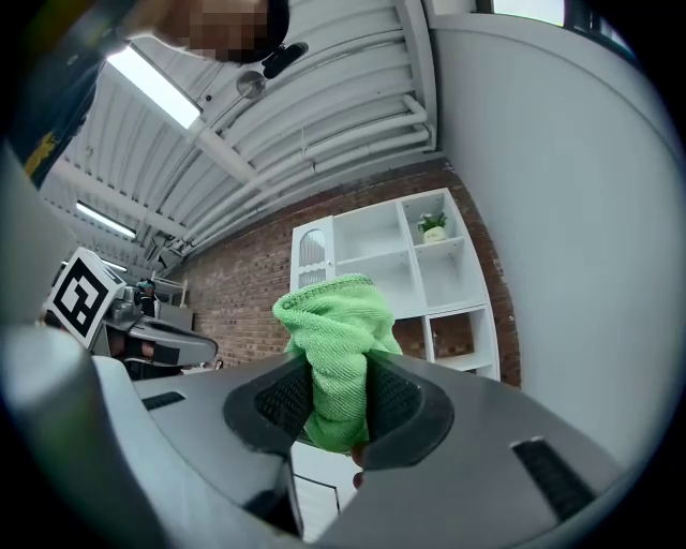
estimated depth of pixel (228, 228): 1.8 metres
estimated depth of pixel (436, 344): 0.8 metres
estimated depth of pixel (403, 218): 0.8 metres
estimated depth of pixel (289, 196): 1.6 metres
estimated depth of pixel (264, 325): 1.4 metres
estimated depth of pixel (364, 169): 1.4 metres
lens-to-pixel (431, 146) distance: 1.0 metres
